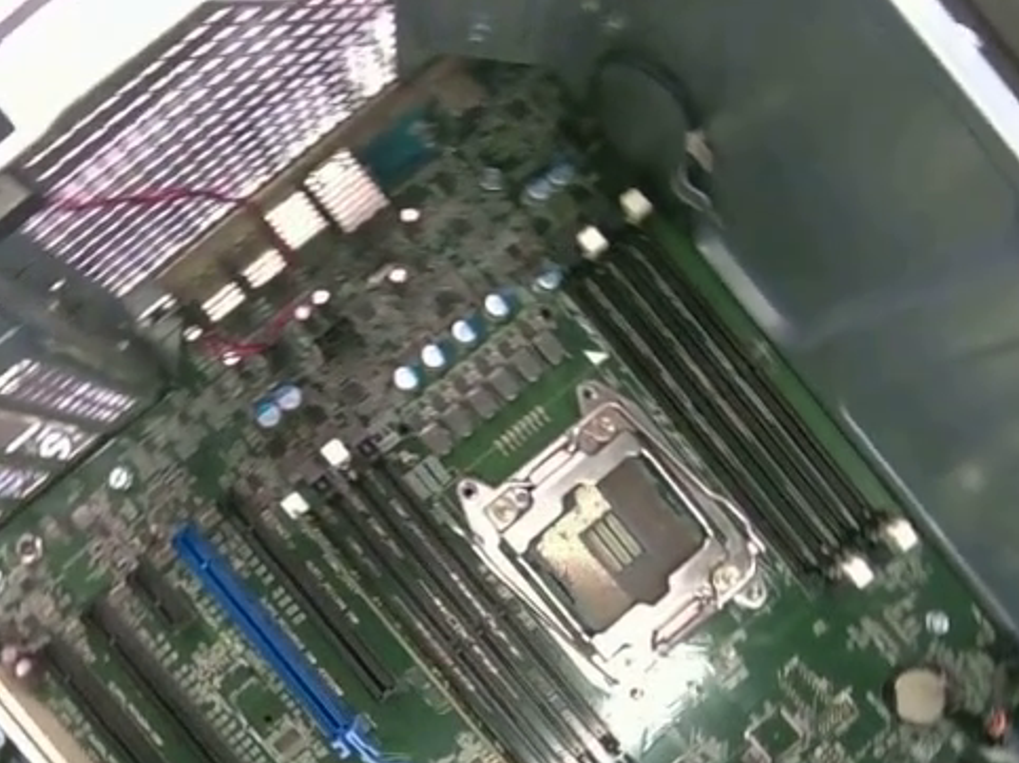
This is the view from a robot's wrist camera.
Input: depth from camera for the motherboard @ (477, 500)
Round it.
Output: From the lens, the motherboard @ (477, 500) is about 30 centimeters away.
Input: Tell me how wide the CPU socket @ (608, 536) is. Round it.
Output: To fit around the CPU socket @ (608, 536), the fingers should spread 8 centimeters.
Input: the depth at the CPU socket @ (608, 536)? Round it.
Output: In camera coordinates, the CPU socket @ (608, 536) has a depth of 30 centimeters.
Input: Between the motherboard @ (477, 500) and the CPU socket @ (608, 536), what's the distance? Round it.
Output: The direct distance between the motherboard @ (477, 500) and the CPU socket @ (608, 536) works out to 5 centimeters.
